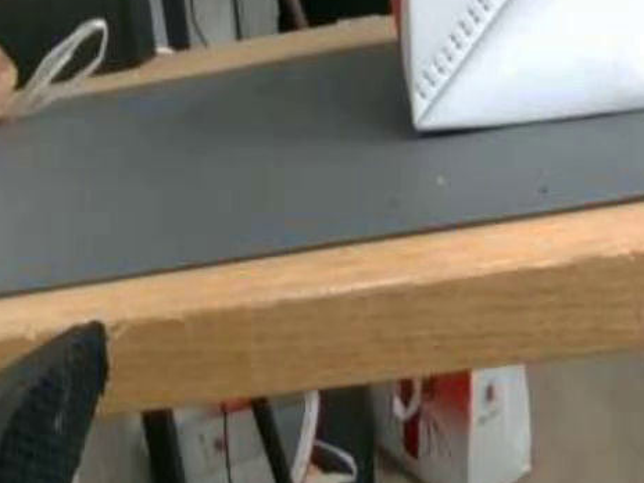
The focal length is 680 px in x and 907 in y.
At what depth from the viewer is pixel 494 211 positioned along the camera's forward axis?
0.685ft

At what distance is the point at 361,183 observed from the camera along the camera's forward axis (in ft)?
0.829

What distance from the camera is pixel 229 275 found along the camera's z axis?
0.201 m

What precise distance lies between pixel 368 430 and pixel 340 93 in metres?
1.066

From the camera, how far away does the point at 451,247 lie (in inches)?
7.65

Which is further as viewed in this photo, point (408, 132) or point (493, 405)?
point (493, 405)

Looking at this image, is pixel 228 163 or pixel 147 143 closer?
pixel 228 163

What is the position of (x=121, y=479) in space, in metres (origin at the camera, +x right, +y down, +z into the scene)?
(-0.361, 0.322, 1.186)

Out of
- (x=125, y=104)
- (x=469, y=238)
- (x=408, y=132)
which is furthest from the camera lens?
(x=125, y=104)

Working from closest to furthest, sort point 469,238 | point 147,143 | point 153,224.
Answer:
point 469,238, point 153,224, point 147,143

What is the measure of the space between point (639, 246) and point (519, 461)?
50.74 inches

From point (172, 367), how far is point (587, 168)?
146mm

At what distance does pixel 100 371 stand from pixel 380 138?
0.201m

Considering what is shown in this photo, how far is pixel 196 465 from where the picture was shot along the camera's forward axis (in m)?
1.256

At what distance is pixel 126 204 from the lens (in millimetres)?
276

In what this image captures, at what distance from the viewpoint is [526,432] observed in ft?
4.460

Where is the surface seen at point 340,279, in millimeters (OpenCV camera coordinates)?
(5, 8, 187)

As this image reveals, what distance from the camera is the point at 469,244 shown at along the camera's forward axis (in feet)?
0.637

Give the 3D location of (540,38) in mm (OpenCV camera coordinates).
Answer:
(88, -61, 275)

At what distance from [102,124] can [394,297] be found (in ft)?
1.005

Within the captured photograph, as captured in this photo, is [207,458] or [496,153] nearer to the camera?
[496,153]

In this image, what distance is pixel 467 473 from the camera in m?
1.277

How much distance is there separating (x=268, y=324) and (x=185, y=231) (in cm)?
6.6
